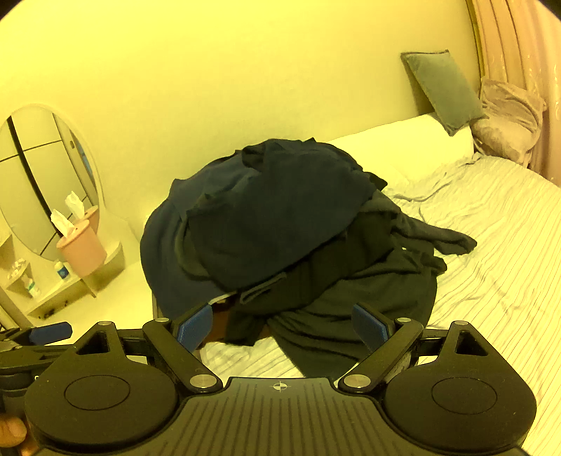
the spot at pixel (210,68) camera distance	58.5 cm
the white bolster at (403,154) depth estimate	78.7 cm
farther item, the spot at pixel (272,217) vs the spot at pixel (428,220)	The spot at pixel (428,220)
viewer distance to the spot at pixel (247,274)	47.8 cm
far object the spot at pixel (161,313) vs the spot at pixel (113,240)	The spot at pixel (113,240)
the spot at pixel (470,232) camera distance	56.8 cm
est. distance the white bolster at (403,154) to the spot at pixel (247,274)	68.0 cm
